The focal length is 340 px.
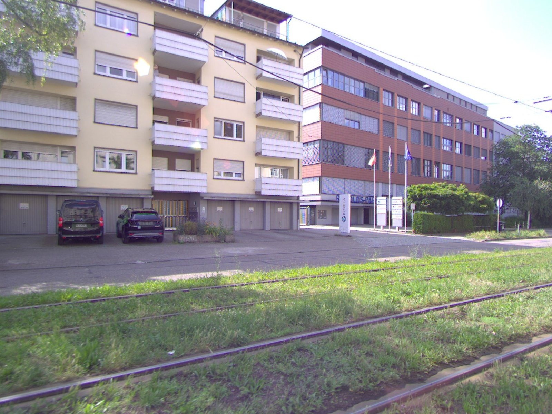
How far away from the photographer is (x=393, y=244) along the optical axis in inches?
703

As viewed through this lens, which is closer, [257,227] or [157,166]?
[157,166]

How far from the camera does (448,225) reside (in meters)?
29.0

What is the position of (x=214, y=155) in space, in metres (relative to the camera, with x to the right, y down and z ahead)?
(-4.39, -3.55, 24.14)

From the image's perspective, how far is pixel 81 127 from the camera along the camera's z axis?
1958 cm

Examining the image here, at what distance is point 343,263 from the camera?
9780 mm

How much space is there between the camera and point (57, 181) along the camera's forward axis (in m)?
18.0

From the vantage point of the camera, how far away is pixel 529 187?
123 feet

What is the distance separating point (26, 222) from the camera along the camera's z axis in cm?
1832

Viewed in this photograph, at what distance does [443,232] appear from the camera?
1067 inches

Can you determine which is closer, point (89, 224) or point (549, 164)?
point (89, 224)

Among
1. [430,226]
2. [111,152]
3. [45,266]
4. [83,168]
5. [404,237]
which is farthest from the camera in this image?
[430,226]

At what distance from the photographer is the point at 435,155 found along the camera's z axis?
190ft

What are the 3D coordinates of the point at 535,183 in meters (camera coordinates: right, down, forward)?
(27.34, -2.36, 37.00)

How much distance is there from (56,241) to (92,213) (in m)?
1.90

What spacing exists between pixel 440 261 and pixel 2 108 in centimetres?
2091

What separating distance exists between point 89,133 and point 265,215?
13125 millimetres

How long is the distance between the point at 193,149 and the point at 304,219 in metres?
18.2

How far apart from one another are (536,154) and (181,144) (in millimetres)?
46598

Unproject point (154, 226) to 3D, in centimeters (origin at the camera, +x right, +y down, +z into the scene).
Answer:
(-591, 90, 1628)

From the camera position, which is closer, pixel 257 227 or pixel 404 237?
pixel 404 237

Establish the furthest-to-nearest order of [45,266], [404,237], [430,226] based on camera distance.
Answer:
1. [430,226]
2. [404,237]
3. [45,266]

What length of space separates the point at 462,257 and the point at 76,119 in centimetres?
2059
